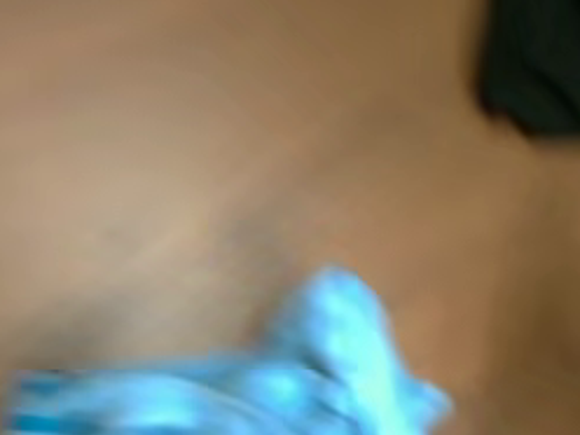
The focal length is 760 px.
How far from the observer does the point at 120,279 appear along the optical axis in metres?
0.406

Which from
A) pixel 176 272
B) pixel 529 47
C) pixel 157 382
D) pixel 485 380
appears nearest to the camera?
pixel 157 382

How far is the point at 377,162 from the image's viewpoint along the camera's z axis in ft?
1.497

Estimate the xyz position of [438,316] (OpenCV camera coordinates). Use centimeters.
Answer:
(8.9, 5.9, 44.6)

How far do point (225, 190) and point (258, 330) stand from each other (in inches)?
3.13

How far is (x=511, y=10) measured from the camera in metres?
0.486

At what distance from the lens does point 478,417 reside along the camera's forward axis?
440 mm

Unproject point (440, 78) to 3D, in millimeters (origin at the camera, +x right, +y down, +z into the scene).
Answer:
(97, -89, 479)

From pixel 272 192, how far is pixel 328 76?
0.271 feet

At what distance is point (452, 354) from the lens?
1.454 feet

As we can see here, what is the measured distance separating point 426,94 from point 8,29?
24.5 centimetres

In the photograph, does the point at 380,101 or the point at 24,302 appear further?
the point at 380,101

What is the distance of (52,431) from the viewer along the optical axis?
0.369 metres

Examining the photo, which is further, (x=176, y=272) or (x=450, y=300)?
(x=450, y=300)

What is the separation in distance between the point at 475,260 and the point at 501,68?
12.5 cm

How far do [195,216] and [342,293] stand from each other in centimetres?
10.8

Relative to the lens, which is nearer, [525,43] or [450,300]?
[450,300]

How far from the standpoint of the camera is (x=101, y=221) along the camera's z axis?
1.345 feet

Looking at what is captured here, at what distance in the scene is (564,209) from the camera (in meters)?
0.483

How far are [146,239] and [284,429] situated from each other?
0.422ft

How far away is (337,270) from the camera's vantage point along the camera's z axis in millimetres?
436

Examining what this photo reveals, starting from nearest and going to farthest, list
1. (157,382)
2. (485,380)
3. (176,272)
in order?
(157,382) < (176,272) < (485,380)

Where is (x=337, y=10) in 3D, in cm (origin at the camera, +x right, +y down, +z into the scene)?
(3.1, -12.9, 47.0)
